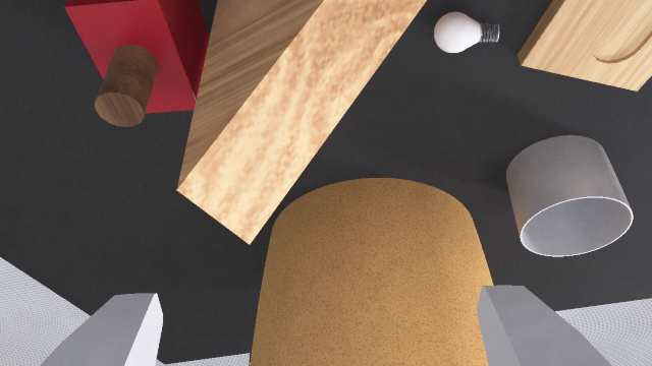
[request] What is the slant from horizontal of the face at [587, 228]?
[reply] 89 deg
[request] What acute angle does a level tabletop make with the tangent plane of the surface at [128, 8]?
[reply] 0 deg
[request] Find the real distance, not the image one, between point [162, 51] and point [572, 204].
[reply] 367 mm
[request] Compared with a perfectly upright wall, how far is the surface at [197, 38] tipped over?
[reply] 0 deg
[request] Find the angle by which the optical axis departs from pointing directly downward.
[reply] 51 deg
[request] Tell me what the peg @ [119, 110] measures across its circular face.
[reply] 24 mm
